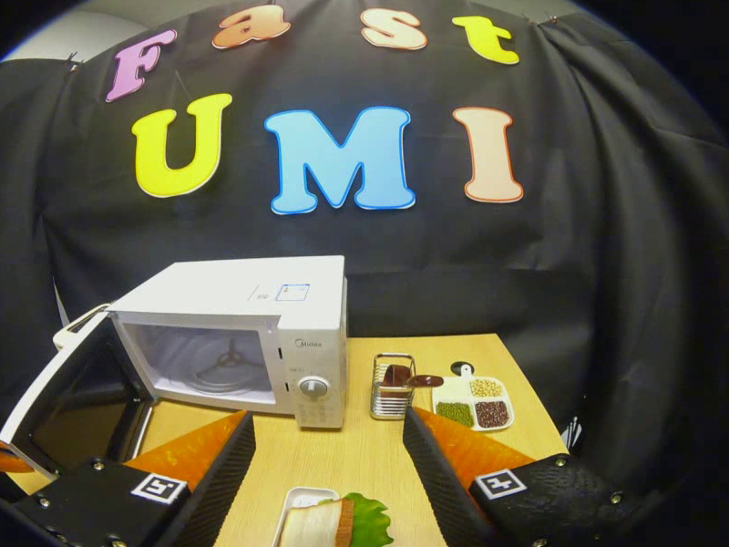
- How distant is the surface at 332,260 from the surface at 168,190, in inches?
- 18.5 in
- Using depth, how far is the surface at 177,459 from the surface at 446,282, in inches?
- 27.6 in
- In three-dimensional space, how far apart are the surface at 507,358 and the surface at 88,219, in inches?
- 47.5 in
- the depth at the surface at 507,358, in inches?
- 24.6 in
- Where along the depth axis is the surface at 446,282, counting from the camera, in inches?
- 28.0 in
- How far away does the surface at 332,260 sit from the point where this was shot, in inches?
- 24.3 in
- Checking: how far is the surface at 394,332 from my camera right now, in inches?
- 29.1 in
